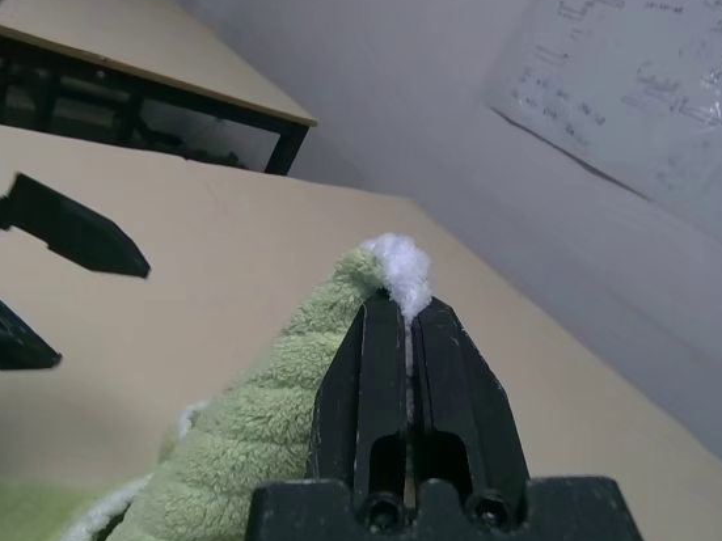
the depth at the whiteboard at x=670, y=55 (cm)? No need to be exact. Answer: 126
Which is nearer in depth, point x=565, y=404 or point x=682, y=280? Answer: point x=565, y=404
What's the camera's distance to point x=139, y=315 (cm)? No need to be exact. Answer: 46
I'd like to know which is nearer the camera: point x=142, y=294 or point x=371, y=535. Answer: point x=371, y=535
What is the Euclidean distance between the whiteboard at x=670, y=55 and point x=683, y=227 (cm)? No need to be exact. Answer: 42
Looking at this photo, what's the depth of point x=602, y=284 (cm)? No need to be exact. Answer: 137
